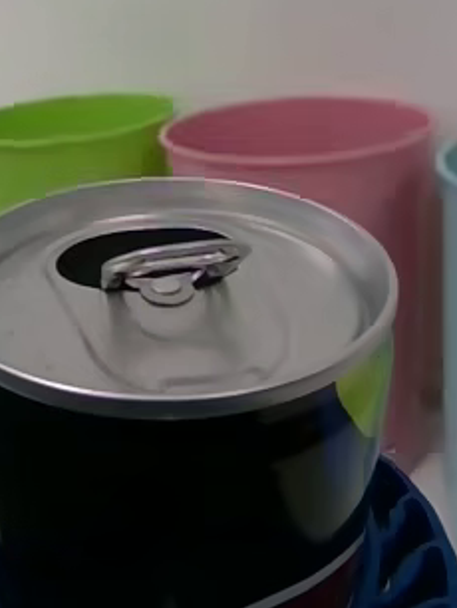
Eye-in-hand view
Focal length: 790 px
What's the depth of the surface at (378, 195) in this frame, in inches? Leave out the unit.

16

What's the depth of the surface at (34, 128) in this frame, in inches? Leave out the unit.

24

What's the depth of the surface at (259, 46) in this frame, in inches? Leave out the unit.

22

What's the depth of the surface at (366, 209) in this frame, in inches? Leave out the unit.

16

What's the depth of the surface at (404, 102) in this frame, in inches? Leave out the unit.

20

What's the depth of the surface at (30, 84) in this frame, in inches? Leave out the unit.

27

